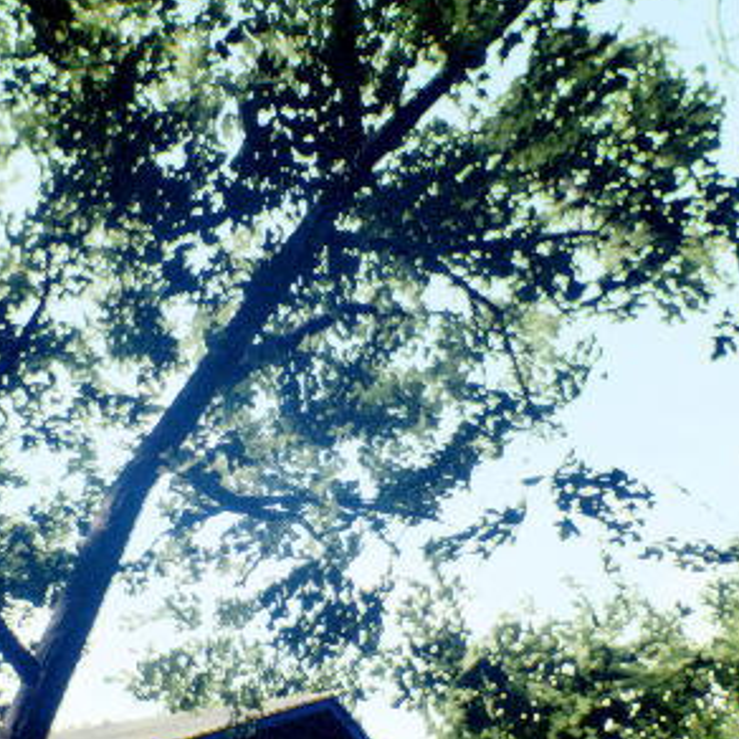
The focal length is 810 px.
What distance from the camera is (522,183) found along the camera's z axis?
4.63 meters

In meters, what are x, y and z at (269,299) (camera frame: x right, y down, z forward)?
(-0.41, -0.26, 3.30)

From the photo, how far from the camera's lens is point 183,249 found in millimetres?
2975

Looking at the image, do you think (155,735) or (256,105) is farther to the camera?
(155,735)

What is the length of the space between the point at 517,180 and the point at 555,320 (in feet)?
3.49

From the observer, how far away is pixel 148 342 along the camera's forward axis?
3658mm

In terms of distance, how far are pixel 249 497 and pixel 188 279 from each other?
1.12m

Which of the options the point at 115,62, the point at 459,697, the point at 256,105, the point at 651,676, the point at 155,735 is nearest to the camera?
the point at 256,105

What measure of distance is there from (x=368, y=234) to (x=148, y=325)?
1.05m

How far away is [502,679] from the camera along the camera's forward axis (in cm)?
756

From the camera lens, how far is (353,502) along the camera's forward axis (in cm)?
441

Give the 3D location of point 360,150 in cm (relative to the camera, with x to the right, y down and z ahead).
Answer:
(-6, -89, 364)

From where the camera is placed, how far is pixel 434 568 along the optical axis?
4.54 m

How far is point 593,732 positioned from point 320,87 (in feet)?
18.7

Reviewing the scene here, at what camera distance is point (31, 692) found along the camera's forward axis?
9.29 ft

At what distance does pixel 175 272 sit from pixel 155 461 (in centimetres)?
78

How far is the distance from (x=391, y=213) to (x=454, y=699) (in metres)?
5.77

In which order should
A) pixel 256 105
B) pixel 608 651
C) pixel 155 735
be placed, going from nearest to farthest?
pixel 256 105
pixel 608 651
pixel 155 735

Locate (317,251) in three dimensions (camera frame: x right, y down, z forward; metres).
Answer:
(-0.25, -0.48, 3.65)

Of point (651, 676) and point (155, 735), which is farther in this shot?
point (651, 676)

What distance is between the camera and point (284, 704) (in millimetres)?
11096

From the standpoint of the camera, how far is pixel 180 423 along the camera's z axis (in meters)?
3.33
